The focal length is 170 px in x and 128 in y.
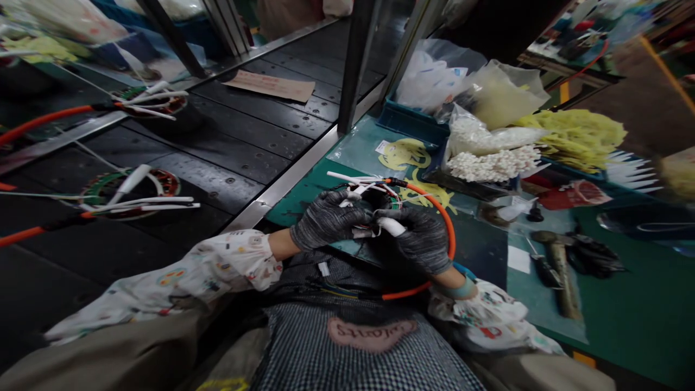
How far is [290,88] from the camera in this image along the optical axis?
0.510 meters

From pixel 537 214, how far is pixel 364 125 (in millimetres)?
540

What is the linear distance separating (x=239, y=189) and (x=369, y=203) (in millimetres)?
282

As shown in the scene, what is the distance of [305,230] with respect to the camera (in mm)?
264

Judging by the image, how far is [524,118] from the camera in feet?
1.310

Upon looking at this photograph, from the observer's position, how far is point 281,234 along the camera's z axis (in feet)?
0.914

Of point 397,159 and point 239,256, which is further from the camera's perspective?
point 397,159

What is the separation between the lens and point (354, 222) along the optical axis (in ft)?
0.802

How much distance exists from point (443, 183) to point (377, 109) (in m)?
0.355

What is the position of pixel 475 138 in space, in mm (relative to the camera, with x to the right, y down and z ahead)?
(233, -138, 304)

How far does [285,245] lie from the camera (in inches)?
10.46

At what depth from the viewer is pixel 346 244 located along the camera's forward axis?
1.088ft

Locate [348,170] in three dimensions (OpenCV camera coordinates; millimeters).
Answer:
(9, -85, 412)

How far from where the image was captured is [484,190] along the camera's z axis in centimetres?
40.5

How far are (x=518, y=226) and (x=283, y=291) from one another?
58.3 cm

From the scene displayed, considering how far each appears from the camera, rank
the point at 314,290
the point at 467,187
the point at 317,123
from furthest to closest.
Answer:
the point at 317,123
the point at 467,187
the point at 314,290

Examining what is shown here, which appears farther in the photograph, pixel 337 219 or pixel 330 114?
pixel 330 114

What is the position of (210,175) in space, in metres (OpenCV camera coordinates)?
(-0.293, -0.060, 0.370)

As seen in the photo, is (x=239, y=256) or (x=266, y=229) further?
(x=266, y=229)

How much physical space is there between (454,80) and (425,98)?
7.2 cm

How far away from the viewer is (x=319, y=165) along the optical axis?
1.327 ft

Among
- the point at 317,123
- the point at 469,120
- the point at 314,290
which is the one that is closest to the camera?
the point at 469,120

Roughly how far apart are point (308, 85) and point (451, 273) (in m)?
0.709
